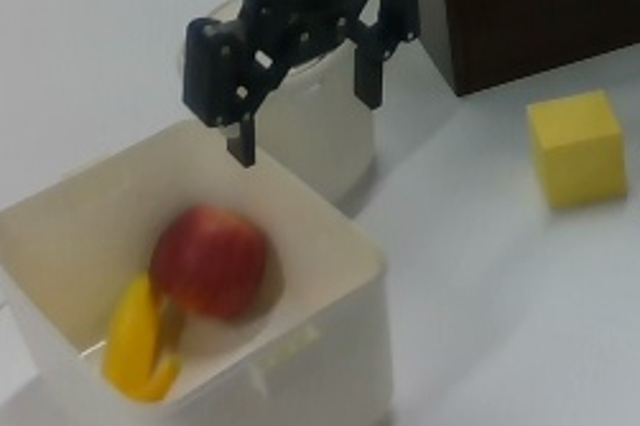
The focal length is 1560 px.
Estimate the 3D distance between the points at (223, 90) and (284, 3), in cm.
6.4
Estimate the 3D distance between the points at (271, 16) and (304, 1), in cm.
2.9
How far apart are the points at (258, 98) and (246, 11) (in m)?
0.054
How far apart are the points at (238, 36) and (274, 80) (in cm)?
3.5
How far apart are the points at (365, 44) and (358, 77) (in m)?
0.054
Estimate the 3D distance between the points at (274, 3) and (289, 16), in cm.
2.6
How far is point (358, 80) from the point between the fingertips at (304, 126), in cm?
4.5
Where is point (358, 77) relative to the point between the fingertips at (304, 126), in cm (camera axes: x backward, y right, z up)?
-1.8, 3.1, 2.8
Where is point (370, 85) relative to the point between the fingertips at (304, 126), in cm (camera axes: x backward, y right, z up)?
-0.9, 3.9, 2.4
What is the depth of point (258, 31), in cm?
85.6
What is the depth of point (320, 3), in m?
0.840
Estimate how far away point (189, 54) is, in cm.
85.9
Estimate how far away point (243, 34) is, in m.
0.858
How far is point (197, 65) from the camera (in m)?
0.857
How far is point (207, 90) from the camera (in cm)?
85.3
